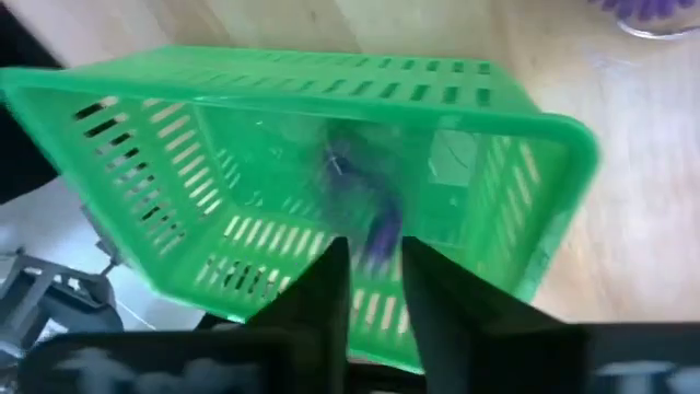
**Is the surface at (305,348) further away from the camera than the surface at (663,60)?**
No.

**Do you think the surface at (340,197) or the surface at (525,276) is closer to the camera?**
The surface at (525,276).

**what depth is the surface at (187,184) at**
6.2 in.

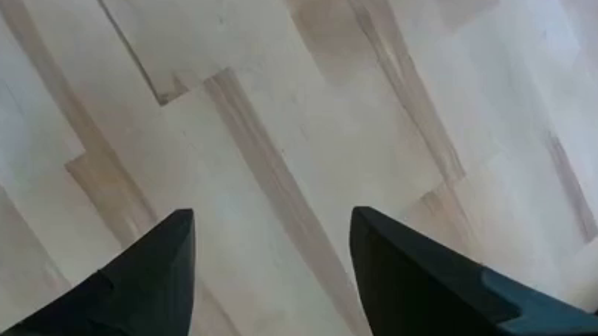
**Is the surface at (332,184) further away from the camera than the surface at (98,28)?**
Yes.

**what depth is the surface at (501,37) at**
12.6 in.

